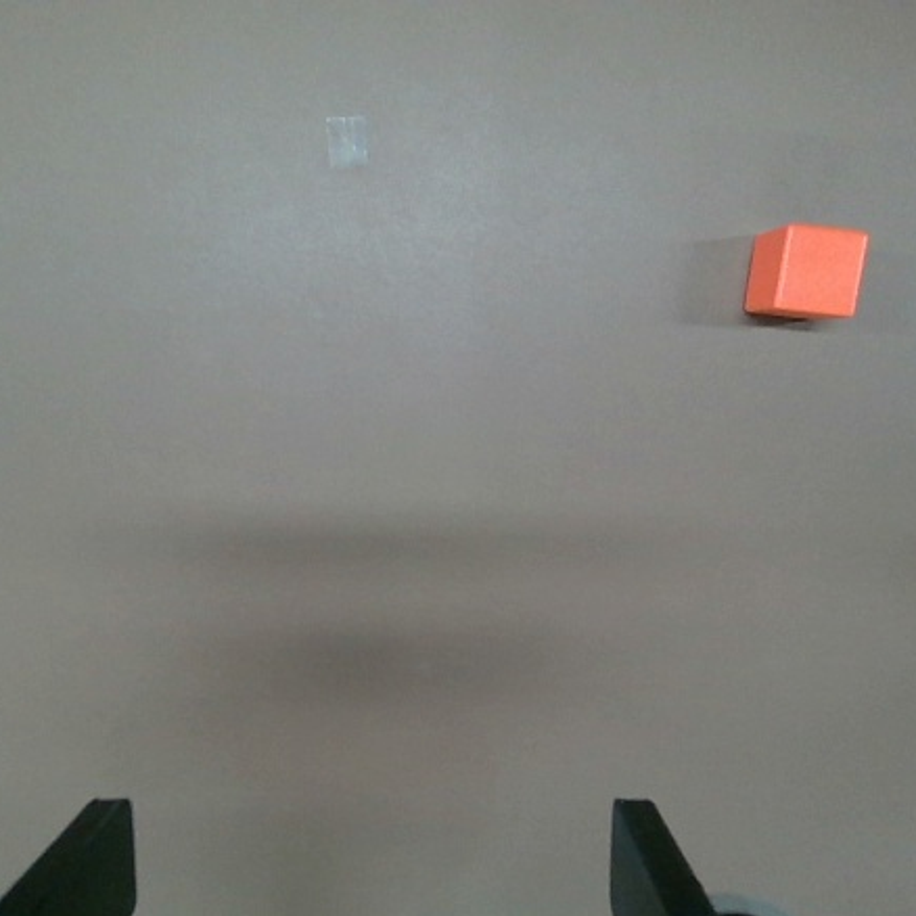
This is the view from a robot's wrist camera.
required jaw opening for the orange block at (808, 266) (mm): 62
